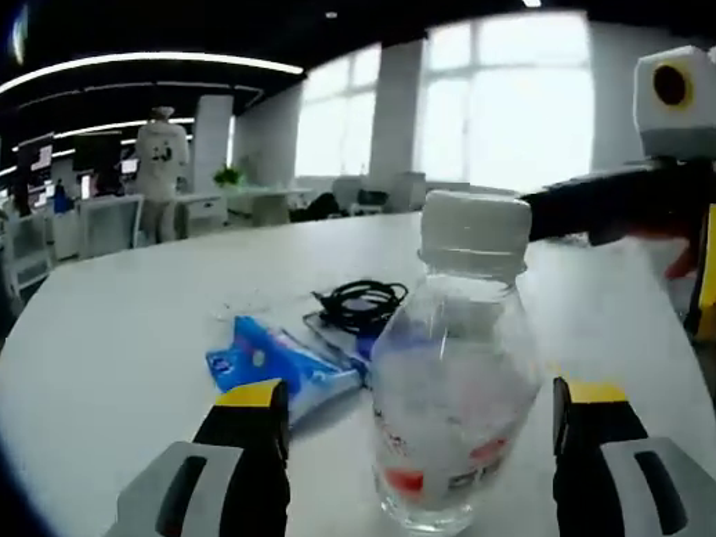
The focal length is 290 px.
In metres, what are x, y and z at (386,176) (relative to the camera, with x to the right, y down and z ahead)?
(0.290, -0.996, 3.073)

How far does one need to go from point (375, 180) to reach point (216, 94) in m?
3.875

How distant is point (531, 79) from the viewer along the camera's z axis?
1.775 m

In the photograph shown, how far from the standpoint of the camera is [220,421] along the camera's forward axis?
79 millimetres

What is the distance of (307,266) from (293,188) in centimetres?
286.3

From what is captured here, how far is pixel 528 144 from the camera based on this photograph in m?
1.960

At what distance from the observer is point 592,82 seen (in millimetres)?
1393

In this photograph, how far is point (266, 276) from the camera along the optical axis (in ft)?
1.721

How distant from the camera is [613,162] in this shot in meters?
1.469

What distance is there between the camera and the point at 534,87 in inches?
70.07

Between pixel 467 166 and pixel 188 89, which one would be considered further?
pixel 188 89

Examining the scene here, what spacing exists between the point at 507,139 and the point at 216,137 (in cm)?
489.0

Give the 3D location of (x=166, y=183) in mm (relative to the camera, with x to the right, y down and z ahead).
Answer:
(-1628, -661, 1982)

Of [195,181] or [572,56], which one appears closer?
[572,56]

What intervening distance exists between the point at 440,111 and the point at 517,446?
2.934 meters

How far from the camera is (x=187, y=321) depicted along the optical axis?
1.141 ft

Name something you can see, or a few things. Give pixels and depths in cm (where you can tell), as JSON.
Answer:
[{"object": "blue packet", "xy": [278, 360], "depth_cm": 24.7}, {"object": "coiled black cable", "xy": [361, 303]}, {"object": "clear water bottle", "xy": [454, 388]}, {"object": "white table", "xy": [119, 332]}]

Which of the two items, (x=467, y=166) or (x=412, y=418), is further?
(x=467, y=166)
